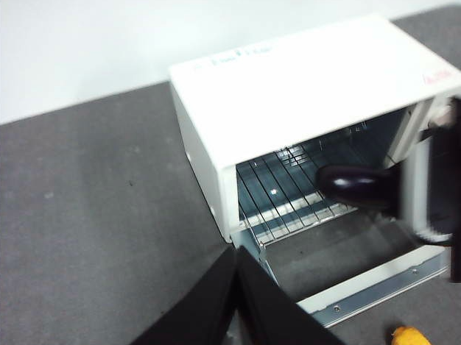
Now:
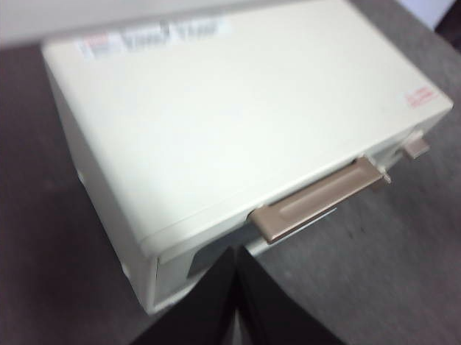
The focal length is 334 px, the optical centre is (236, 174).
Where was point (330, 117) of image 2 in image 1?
[350, 94]
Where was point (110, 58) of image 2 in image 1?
[204, 72]
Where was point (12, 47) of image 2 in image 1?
[151, 84]
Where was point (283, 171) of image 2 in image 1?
[306, 127]
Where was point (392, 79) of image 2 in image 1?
[413, 66]
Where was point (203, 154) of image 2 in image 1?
[254, 119]
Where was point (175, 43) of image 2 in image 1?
[244, 60]
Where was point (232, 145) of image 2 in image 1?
[273, 114]
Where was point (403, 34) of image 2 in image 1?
out of view
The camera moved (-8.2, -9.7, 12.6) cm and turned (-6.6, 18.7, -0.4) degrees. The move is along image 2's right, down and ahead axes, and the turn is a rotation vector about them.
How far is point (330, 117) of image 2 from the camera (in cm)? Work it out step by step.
In image 1: (350, 94)
Lens distortion: small
With the camera's turn undone = (350, 94) rotated by (6.6, -18.7, 0.4) degrees = (239, 58)
Parallax in x = 239 - 330 = -91 px
Pixels from centre = 239 - 236 = 3 px
Depth = (focal length × move right - pixels from centre × move ahead) / parallax = (334 × (-8.2) - 3 × 12.6) / (-91) = (-2738.8 - 37.8) / (-91) = -2776.6 / (-91) = 30.5 cm
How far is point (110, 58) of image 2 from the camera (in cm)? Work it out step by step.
In image 1: (204, 72)
Lens distortion: small
With the camera's turn undone = (204, 72) rotated by (6.6, -18.7, 0.4) degrees = (83, 15)
Parallax in y = 15 - 58 = -43 px
Pixels from centre = 15 - 174 = -159 px
Depth = (focal length × move down - pixels from centre × move ahead) / parallax = (334 × (-9.7) - (-159) × 12.6) / (-43) = (-3239.8 - (-2003.4)) / (-43) = -1236.4 / (-43) = 28.8 cm
